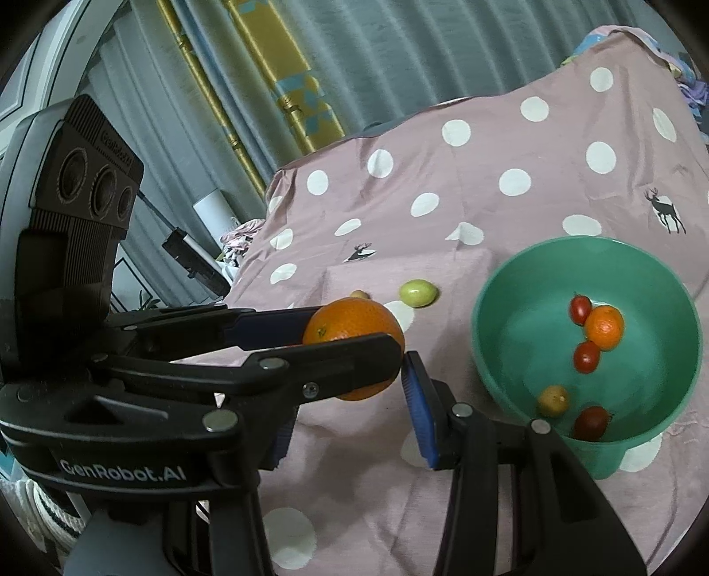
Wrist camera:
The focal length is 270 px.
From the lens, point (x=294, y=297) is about 48 cm away.
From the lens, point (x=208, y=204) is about 113 cm away.
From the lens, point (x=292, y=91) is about 86 cm away.
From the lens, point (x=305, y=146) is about 102 cm away.
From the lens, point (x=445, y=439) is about 7 cm away.
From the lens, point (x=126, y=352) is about 8 cm away.
